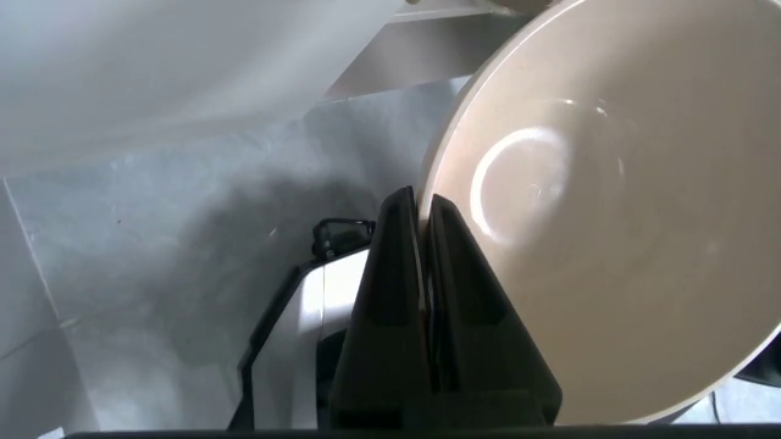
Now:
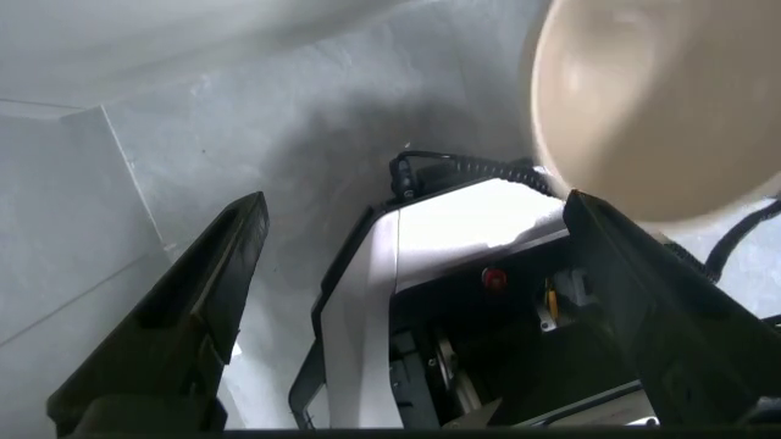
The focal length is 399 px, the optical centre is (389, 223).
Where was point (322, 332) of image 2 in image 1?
[252, 386]
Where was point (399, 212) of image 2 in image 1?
[324, 268]
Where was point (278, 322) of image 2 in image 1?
[188, 396]
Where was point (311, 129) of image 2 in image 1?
[231, 202]
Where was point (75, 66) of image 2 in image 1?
[38, 138]
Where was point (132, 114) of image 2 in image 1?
[40, 184]
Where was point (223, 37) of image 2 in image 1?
[178, 121]
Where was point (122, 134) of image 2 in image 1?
[25, 204]
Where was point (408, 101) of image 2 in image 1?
[318, 179]
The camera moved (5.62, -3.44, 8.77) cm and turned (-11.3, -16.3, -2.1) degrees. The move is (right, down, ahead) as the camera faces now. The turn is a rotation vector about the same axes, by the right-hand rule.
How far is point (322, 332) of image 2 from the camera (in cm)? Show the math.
Same point in image 1: (252, 386)
Lens distortion: small
Without the rotation = (252, 386) rotated by (11.3, 16.3, 2.1) degrees = (371, 291)
Parallax in x = 371 - 322 = 49 px
Pixels from centre = 371 - 389 = -18 px
Depth = (focal length * move right - pixels from centre * move ahead) / parallax = (399 * 5.62 - (-18) * 8.77) / 49 = (2242.38 - (-157.86)) / 49 = 2400.24 / 49 = 49.0 cm
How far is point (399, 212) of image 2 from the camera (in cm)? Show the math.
Same point in image 1: (324, 268)
Lens distortion: small
Without the rotation = (324, 268) rotated by (11.3, 16.3, 2.1) degrees = (439, 188)
Parallax in x = 439 - 399 = 40 px
Pixels from centre = 439 - 389 = 50 px
Depth = (focal length * move right - pixels from centre * move ahead) / parallax = (399 * 5.62 - 50 * 8.77) / 40 = (2242.38 - 438.5) / 40 = 1803.88 / 40 = 45.1 cm
